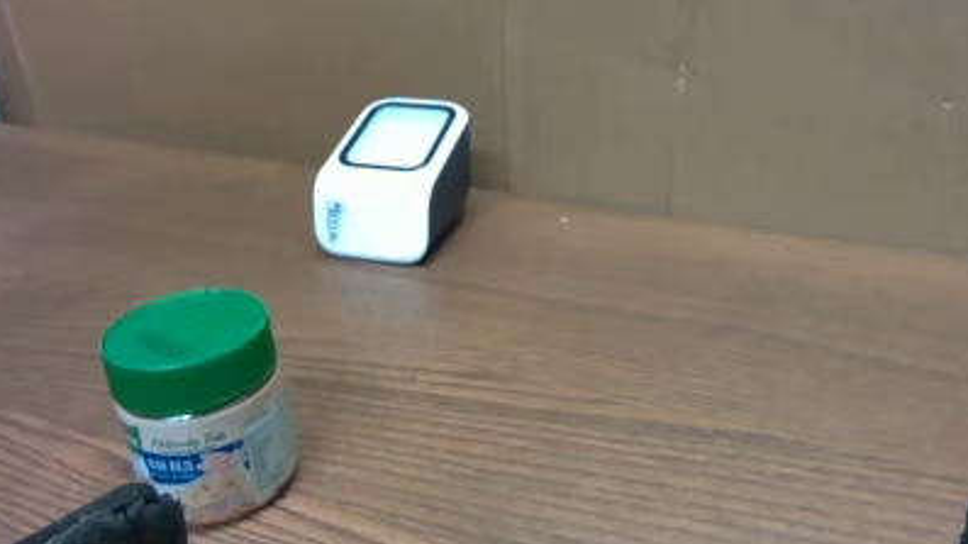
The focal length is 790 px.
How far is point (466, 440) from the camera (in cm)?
39.5
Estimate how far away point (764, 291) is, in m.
0.540
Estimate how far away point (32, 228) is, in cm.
62.9
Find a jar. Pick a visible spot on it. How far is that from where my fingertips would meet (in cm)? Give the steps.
Where the fingertips would meet: pixel (586, 528), depth ≈ 9.5 cm
Jar: pixel (196, 384), depth ≈ 30.9 cm
Ahead = object depth − fingertip depth = 30.9 − 9.5 = 21.4 cm
Right of the fingertips ≈ -15.3 cm
Down from the fingertips ≈ 2.2 cm
Distance = √(ahead² + right² + down²) = √(21.4² + (-15.3)² + 2.2²) = 26.4 cm
